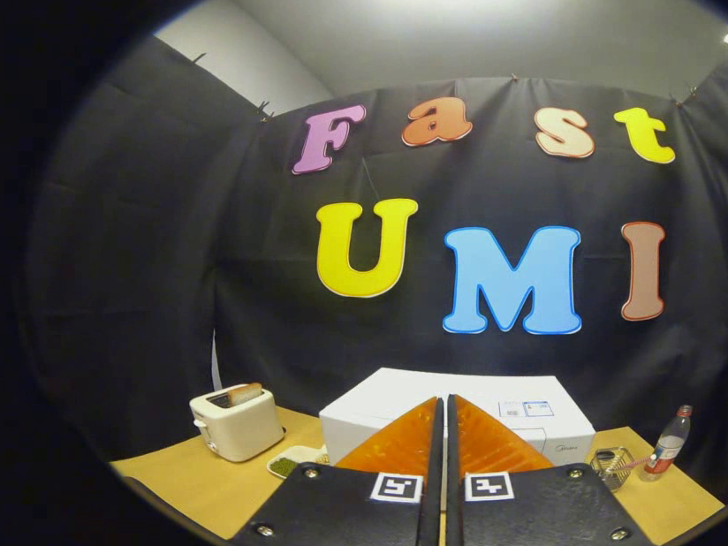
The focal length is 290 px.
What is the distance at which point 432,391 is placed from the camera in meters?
0.475

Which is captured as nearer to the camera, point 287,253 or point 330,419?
point 330,419

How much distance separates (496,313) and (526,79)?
94.3 centimetres

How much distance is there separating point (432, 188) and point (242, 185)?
2.490 feet

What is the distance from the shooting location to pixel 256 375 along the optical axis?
0.905 m

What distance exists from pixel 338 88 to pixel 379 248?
2.119 m

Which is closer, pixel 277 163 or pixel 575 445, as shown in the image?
pixel 575 445

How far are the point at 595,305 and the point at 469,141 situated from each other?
621 mm

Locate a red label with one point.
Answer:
(660,464)

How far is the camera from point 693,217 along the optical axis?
0.383 m

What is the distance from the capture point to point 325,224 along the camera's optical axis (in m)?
0.845

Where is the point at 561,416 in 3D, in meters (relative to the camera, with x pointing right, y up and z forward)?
(0.271, -0.248, 0.301)

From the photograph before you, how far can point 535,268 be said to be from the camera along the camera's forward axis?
1.918ft

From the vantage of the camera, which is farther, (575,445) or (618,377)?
(618,377)

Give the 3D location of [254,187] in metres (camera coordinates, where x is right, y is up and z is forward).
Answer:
(-0.434, 0.359, 1.006)

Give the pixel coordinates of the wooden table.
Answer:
[195, 483]

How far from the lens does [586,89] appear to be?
1.889 feet

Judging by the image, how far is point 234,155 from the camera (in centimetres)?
100.1

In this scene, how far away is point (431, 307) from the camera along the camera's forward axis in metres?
0.685
